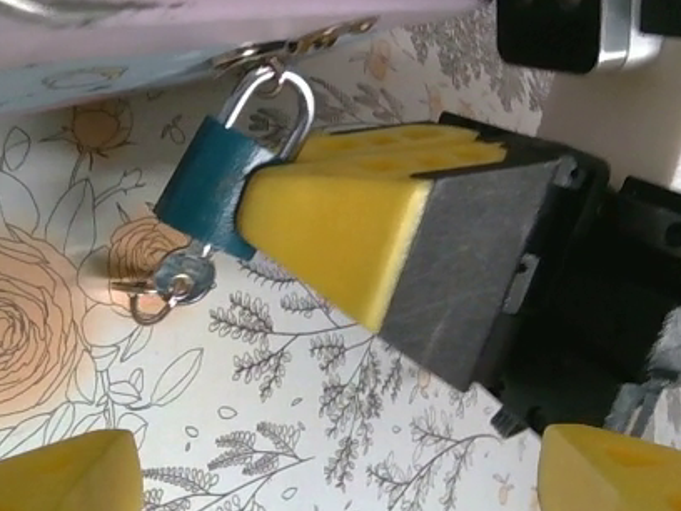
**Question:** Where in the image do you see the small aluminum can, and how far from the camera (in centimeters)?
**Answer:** I don't see a small aluminum can.

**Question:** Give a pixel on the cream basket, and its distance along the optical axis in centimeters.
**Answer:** I don't see a cream basket.

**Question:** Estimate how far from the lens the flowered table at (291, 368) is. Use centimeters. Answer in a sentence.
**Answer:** Its depth is about 21.0 centimetres.

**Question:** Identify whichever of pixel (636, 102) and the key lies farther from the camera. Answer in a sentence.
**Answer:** It would be pixel (636, 102).

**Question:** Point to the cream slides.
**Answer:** The camera can't see the cream slides from here.

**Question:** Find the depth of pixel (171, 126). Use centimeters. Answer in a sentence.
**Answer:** I'd say 18.0 centimetres.

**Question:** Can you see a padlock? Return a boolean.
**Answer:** true

